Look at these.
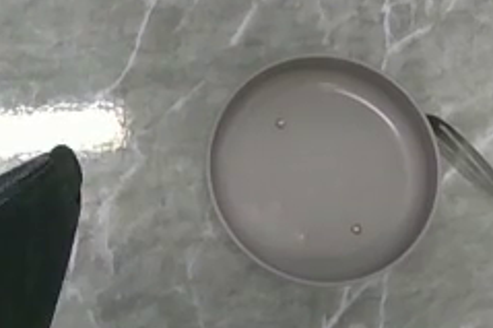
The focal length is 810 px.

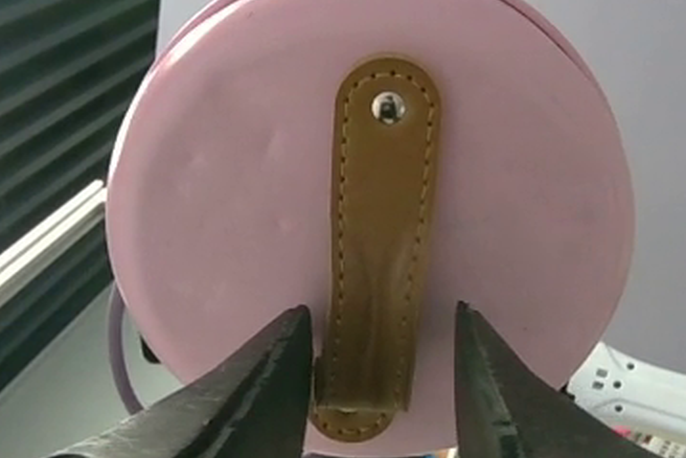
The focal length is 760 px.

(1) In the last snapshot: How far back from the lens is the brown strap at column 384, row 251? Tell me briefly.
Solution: Depth: 14.0 cm.
